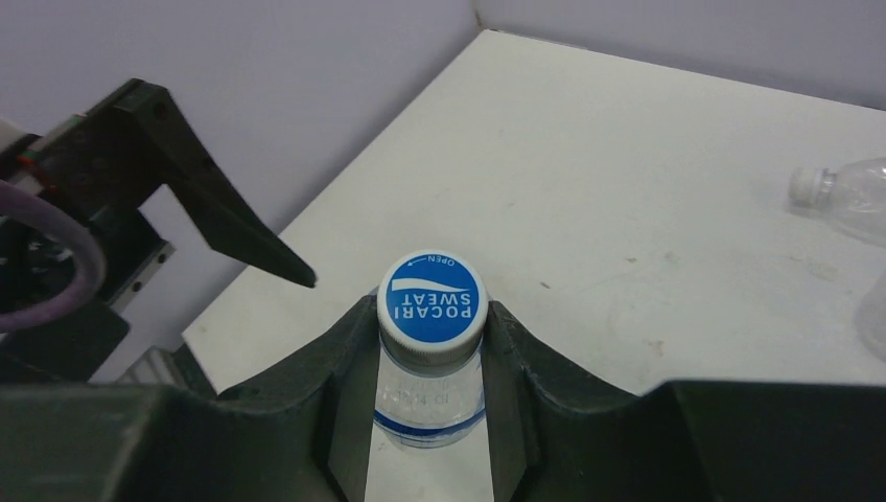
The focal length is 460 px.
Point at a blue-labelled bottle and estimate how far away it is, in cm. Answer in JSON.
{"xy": [432, 290], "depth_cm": 12.0}
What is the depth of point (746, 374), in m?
0.38
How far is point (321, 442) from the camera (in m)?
0.07
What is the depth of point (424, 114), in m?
0.73
